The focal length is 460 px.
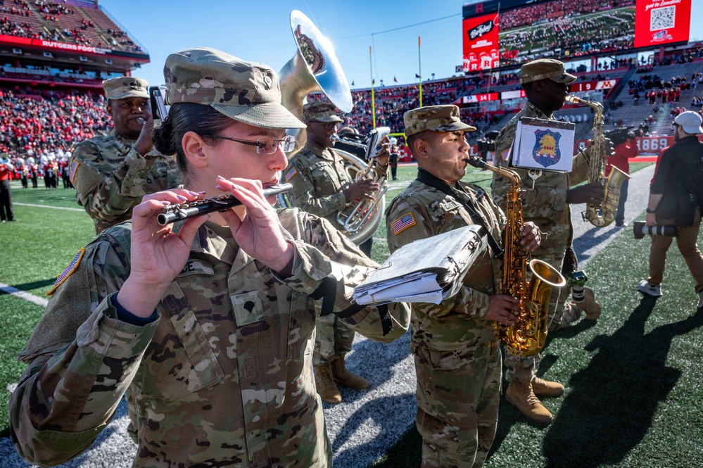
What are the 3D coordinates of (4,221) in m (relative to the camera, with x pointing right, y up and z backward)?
(-10.94, 0.40, -14.37)

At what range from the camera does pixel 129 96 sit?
3.95m

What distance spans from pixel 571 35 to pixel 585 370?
48.6 m

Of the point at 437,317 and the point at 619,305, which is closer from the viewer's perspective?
the point at 437,317

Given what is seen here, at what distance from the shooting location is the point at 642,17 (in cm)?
3753

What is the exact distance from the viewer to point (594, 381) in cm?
416

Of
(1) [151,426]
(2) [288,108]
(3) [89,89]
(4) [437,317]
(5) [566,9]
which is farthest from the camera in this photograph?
(3) [89,89]

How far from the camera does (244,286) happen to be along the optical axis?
1502 mm

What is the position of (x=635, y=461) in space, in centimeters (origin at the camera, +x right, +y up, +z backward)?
(196, -157, -315)

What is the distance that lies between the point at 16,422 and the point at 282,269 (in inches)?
31.6

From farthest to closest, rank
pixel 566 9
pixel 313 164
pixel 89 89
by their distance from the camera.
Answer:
1. pixel 89 89
2. pixel 566 9
3. pixel 313 164

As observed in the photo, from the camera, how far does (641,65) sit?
42.7m

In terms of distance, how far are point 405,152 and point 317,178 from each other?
111 feet

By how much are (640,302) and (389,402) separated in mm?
3881

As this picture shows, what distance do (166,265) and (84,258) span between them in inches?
13.6

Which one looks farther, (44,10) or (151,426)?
(44,10)

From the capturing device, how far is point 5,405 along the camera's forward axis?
3.93m

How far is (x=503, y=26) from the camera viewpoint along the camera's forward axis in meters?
46.6

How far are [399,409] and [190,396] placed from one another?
2.77 metres

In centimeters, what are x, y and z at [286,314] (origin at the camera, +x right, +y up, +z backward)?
(-22, -28, -157)

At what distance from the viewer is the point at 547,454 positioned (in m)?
3.26

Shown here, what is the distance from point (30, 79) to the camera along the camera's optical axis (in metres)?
50.2

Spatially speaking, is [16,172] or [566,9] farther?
[566,9]
